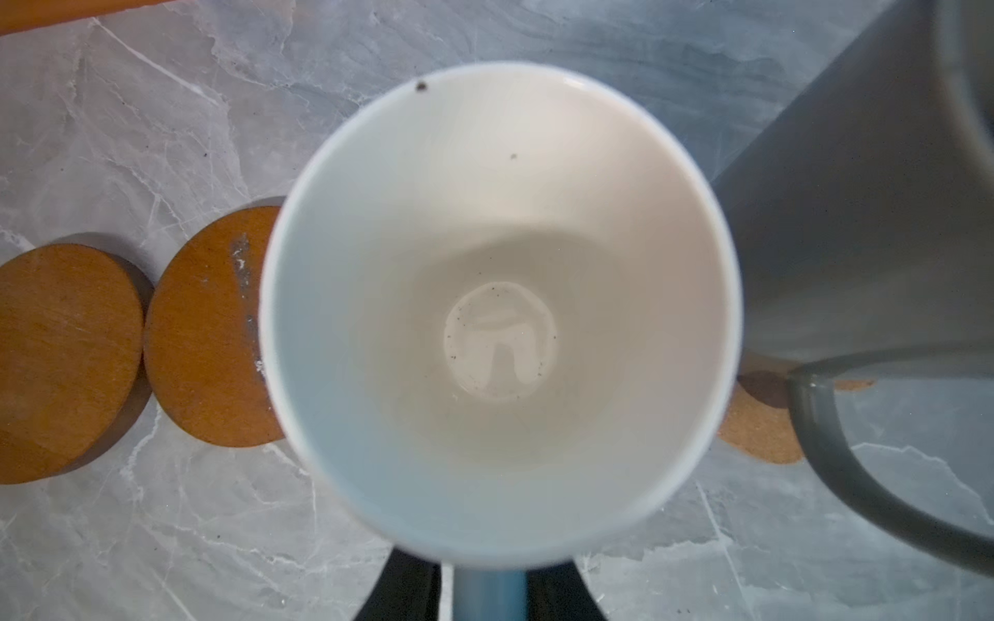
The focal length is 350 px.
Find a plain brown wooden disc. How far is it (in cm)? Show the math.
Location: (202, 326)
Opposite edges: (210, 224), (214, 444)
Span in pixels = √((214 - 210)² + (444 - 224)²) = 220 px
Actual span ≈ 10.1 cm
Depth = focal length · actual span / span in pixels = 350 · 10.1 / 220 = 16.1 cm
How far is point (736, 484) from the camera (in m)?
0.15
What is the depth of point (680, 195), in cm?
6.4
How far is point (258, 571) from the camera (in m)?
0.16
